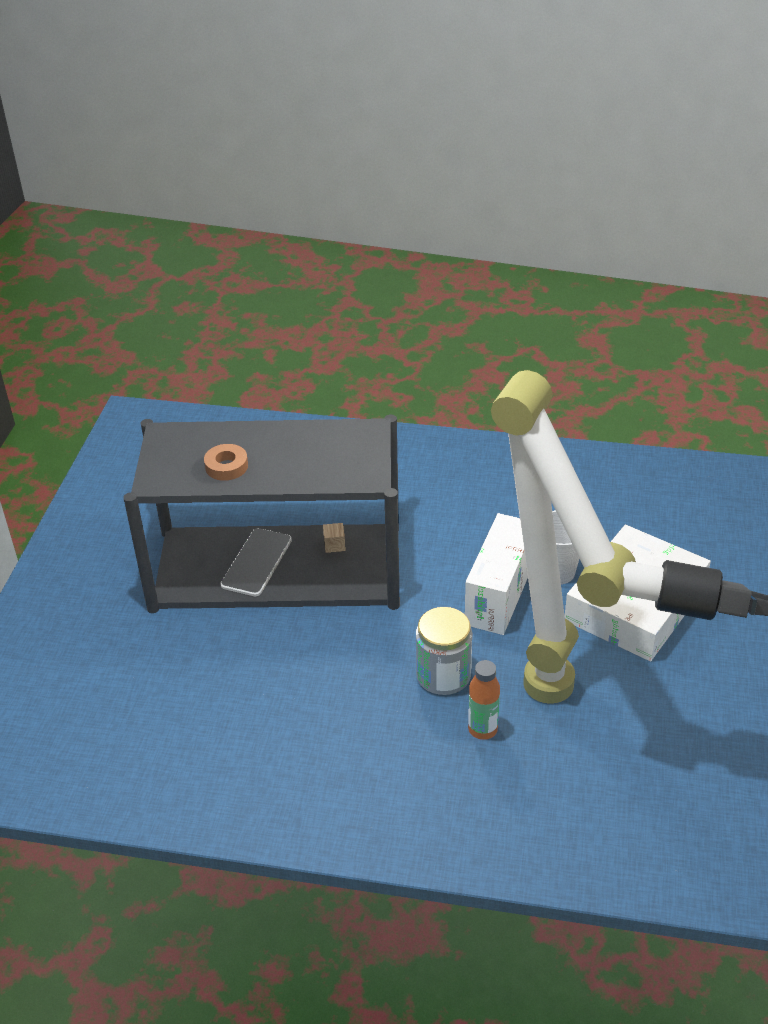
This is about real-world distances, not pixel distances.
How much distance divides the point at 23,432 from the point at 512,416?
257.5cm

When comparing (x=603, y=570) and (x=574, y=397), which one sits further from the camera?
(x=574, y=397)

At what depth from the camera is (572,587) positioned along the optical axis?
205.7 cm

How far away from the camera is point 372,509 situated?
230.3cm

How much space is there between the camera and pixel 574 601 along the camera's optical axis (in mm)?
2046

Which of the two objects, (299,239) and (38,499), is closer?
(38,499)

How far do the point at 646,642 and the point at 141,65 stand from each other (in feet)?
10.691

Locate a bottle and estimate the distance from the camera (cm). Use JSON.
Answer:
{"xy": [484, 701], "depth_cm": 185.4}

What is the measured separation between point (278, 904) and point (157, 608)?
0.874 m

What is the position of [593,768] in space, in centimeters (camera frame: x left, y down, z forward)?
(-30.7, 37.6, 187.0)

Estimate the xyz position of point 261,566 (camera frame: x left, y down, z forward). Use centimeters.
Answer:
(20.8, 9.3, 216.8)

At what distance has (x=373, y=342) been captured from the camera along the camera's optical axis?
165.23 inches

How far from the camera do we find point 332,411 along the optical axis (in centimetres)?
392.5

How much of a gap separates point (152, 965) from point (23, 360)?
2.240m

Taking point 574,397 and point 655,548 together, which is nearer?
point 655,548

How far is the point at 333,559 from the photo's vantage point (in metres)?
2.188

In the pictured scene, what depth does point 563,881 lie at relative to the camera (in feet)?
5.683

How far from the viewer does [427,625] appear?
1929 millimetres

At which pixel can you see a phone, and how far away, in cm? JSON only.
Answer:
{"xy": [256, 562], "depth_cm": 217.5}
